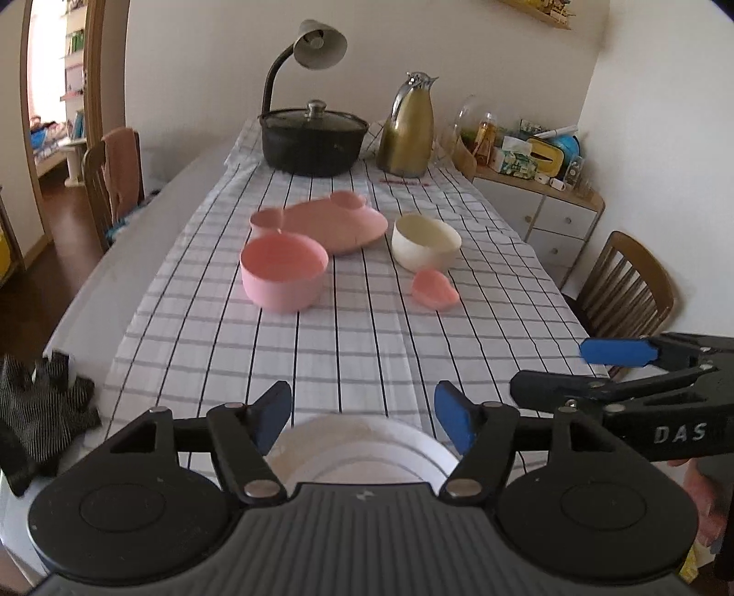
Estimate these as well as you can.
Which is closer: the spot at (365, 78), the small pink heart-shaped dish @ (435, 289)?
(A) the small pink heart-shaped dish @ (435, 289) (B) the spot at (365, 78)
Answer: A
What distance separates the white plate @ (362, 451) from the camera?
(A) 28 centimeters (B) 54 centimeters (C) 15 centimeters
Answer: A
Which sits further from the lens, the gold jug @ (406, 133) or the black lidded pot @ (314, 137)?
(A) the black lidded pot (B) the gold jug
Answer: B
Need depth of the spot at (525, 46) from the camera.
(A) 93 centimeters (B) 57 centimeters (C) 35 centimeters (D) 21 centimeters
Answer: A
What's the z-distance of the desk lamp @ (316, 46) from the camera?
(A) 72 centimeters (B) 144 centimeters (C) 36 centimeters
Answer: A
